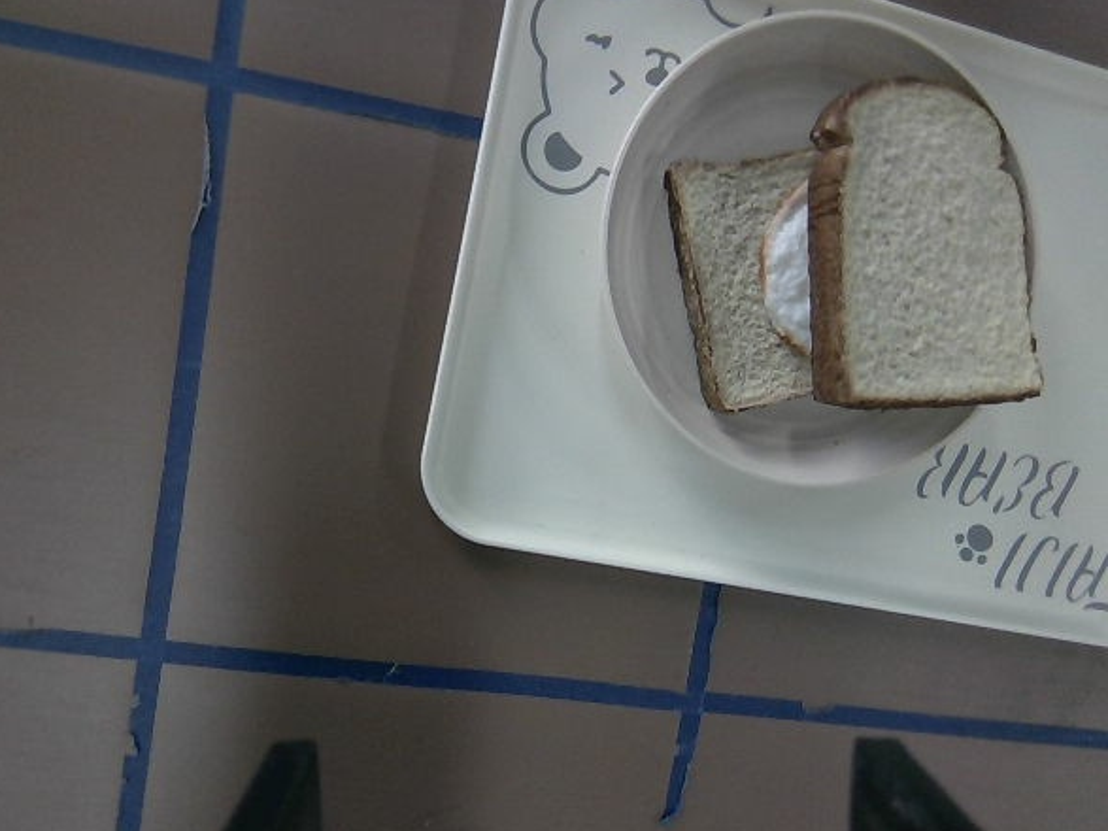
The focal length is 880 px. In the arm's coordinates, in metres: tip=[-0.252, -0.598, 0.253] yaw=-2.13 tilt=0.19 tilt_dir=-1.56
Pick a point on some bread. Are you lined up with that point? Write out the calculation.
Bread: pixel (916, 214)
Going straight down, the gripper lands at: (458, 578)
Error right in the picture ~ 0.177 m
Error up in the picture ~ 0.146 m
Picture right, in the arm's axes = (cos(yaw), sin(yaw)) = (cos(-2.13), sin(-2.13)) = (-0.531, -0.848)
Picture up, in the arm's axes = (-sin(yaw), cos(yaw)) = (0.848, -0.531)
Move = error right * picture right + error up * picture up = 0.177 * (-0.531, -0.848) + 0.146 * (0.848, -0.531) = (0.030, -0.228) m
New position = tip + move = (-0.252, -0.598) + (0.030, -0.228) = (-0.222, -0.826) m
Distance to move = sqrt(0.030**2 + (-0.228)**2) = 0.230 m
Lined up (within 0.02 m)? 0.230 >= 0.02, so no
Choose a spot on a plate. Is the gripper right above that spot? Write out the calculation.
Plate: pixel (750, 97)
Going straight down, the gripper lands at: (458, 578)
Error right in the picture ~ 0.125 m
Error up in the picture ~ 0.205 m
Picture right, in the arm's axes = (cos(yaw), sin(yaw)) = (cos(-2.13), sin(-2.13)) = (-0.531, -0.848)
Picture up, in the arm's axes = (-sin(yaw), cos(yaw)) = (0.848, -0.531)
Move = error right * picture right + error up * picture up = 0.125 * (-0.531, -0.848) + 0.205 * (0.848, -0.531) = (0.107, -0.215) m
New position = tip + move = (-0.252, -0.598) + (0.107, -0.215) = (-0.145, -0.813) m
Distance to move = sqrt(0.107**2 + (-0.215)**2) = 0.240 m
Lined up (within 0.02 m)? 0.240 >= 0.02, so no
